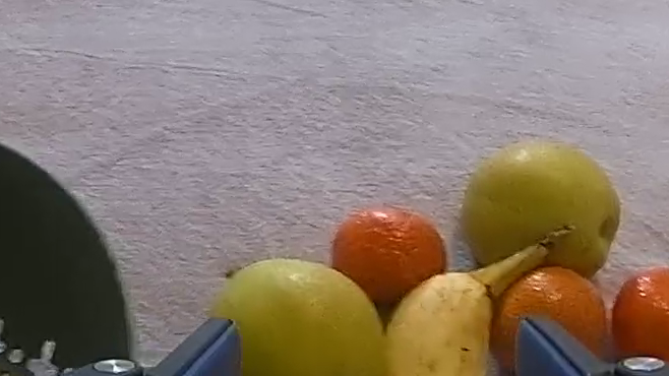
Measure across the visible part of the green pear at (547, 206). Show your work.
True size ≈ 6.7 cm
Endpoints: (464, 198), (620, 214)
Size in the image = √((620 − 464)² + (214 − 198)²) = 157 px
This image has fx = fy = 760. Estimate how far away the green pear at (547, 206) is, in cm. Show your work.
Depth = focal length × true size / size in the image = 760 × 6.7 / 157 = 32.4 cm
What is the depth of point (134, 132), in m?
0.36
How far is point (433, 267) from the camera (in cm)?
29.7
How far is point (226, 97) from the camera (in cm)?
39.3
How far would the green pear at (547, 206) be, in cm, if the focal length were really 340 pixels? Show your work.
Depth = focal length × true size / size in the image = 340 × 6.7 / 157 = 14.5 cm
